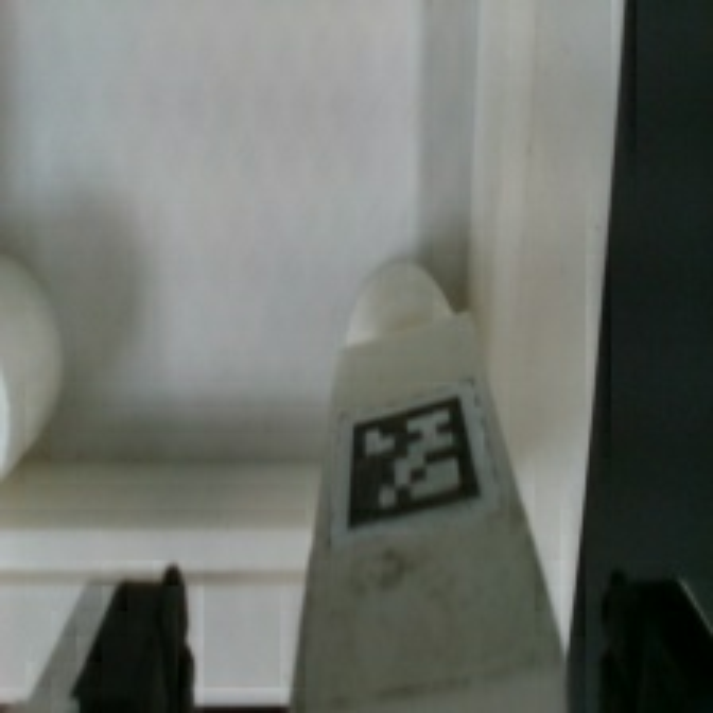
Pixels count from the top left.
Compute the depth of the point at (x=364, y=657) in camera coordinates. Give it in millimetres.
63 millimeters
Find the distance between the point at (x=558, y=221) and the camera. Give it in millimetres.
122 millimeters
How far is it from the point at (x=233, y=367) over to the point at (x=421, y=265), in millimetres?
58 millimeters
